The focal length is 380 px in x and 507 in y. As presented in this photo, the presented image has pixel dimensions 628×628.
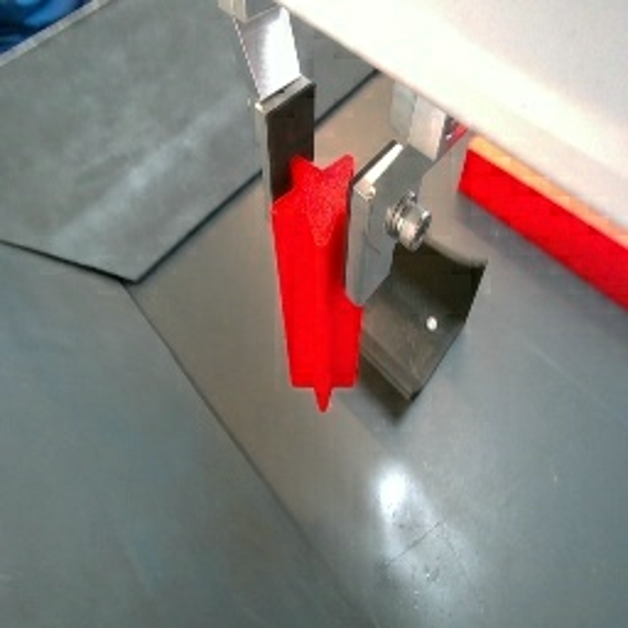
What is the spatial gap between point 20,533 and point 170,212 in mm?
303

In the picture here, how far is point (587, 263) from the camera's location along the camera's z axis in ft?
1.27

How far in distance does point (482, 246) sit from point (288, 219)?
0.36m

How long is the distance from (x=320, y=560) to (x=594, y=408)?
264 mm

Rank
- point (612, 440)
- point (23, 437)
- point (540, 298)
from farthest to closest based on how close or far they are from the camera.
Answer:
point (540, 298) > point (612, 440) > point (23, 437)

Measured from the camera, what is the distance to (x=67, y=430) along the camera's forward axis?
270 millimetres

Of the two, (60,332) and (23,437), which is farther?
(60,332)

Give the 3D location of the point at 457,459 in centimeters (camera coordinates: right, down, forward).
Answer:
(13.1, 9.6, 33.2)

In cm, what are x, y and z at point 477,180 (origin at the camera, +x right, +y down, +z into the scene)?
(19.6, -11.5, 43.7)

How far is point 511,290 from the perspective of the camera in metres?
0.40

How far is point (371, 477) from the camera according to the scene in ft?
1.09

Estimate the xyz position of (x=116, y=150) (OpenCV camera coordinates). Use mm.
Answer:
(-215, -138, 430)

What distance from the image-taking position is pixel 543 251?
0.42 m

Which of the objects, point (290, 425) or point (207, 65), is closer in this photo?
point (290, 425)

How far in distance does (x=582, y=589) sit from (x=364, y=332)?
0.23 m

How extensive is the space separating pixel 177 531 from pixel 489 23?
0.27 metres

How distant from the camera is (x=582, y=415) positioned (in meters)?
0.34

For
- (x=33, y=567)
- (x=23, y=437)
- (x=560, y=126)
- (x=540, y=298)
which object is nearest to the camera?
(x=560, y=126)

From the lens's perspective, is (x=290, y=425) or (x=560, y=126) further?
(x=290, y=425)

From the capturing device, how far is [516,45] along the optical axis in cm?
6.0

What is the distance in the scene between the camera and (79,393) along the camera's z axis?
11.69 inches

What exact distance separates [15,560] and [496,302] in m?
0.41

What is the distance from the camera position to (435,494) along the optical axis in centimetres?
32.1
